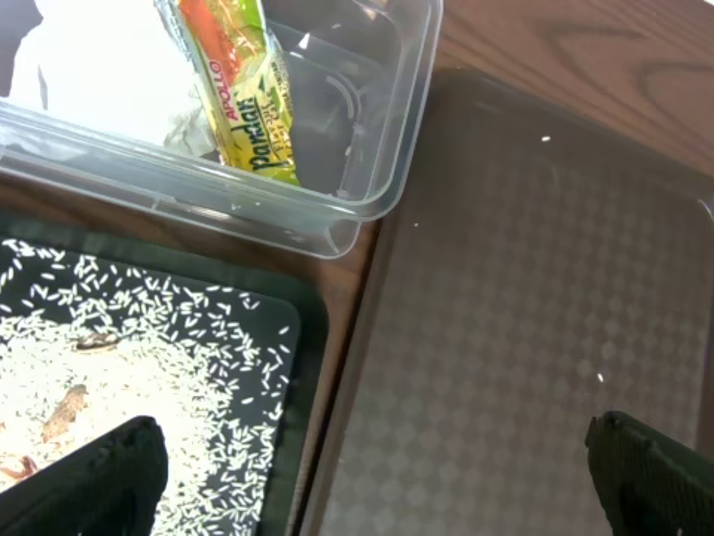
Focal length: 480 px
Prompt: Is the surface at (x=109, y=465) less than 20 centimetres out from the lens? Write 1 for yes and 0 for no.
Response: 1

Prompt: For this image, determine the depth of the crumpled white tissue located at (x=88, y=67). (Unit: centimetres)
Response: 27.5 centimetres

Prompt: Tell me how far into the scene the surface at (x=264, y=276) sits, measured from the camera. (Unit: centimetres)
Response: 29.5 centimetres

Prompt: Find the real distance, not the image one, between the surface at (x=490, y=356) and the crumpled white tissue located at (x=88, y=67). (Unit: centimetres)
Response: 30.2 centimetres

Prompt: Which sits further from the lens, the surface at (x=704, y=221) or the surface at (x=490, y=356)?
Response: The surface at (x=704, y=221)

Prompt: Does the surface at (x=278, y=371) fall at a range of less than 60 centimetres from the camera? Write 1 for yes and 0 for no.
Response: 1

Prompt: Find the depth of the surface at (x=76, y=201). (Unit: centimetres)
Response: 27.7 centimetres

Prompt: how far is the surface at (x=264, y=276) from the surface at (x=278, y=371) in real life
(Unit: centimetres)
Response: 5.8 centimetres

